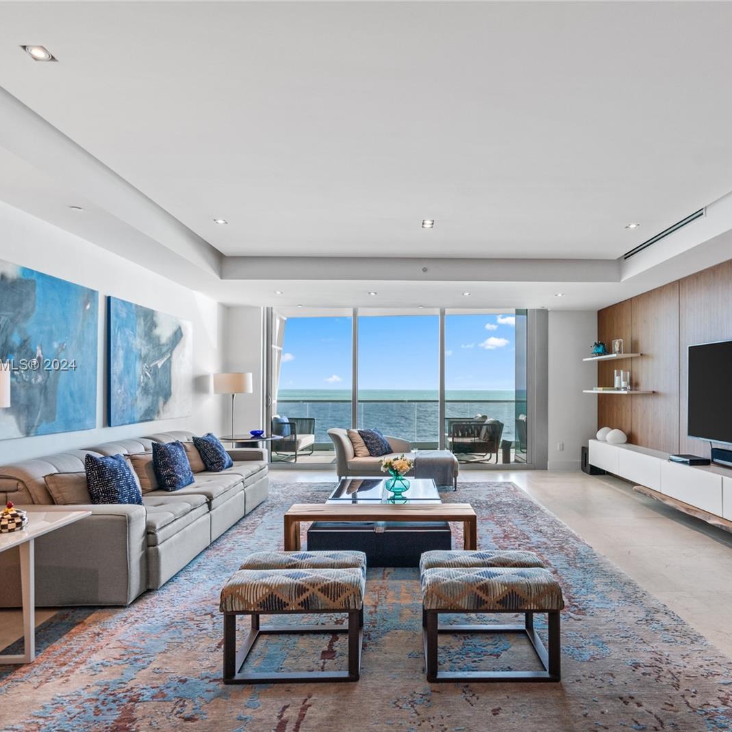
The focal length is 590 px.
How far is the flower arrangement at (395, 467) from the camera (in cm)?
448.0
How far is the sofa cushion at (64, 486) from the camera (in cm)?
360.7
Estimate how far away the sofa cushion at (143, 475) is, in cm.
464.8
